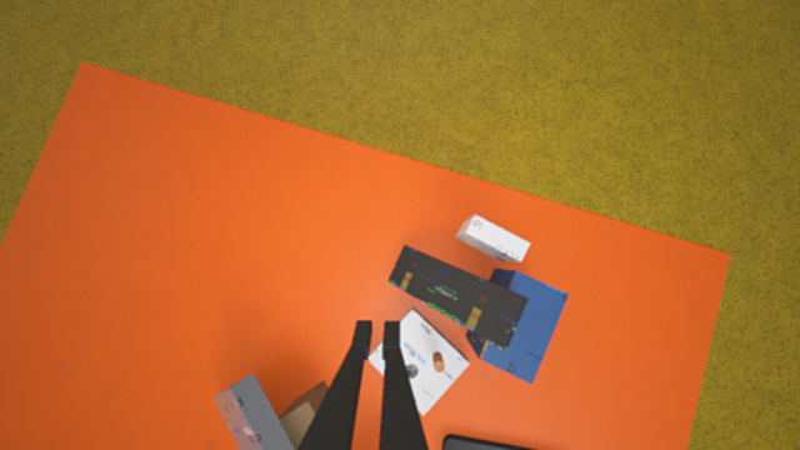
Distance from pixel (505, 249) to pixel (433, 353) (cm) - 13.6 cm
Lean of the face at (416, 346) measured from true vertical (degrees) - 90°
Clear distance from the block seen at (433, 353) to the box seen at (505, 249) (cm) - 9.2 cm
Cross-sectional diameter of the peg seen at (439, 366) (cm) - 1.1 cm
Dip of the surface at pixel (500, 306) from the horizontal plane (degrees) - 39°
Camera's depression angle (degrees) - 83°
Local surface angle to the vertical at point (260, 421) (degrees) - 44°
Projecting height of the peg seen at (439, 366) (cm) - 3.0 cm
